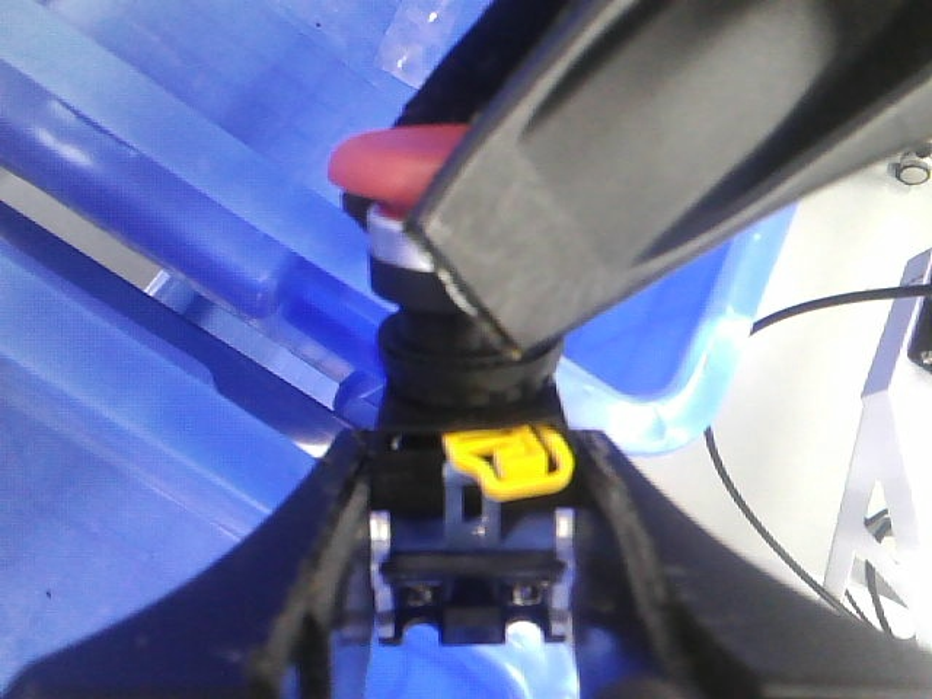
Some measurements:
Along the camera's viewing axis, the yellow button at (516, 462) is 4 inches out.
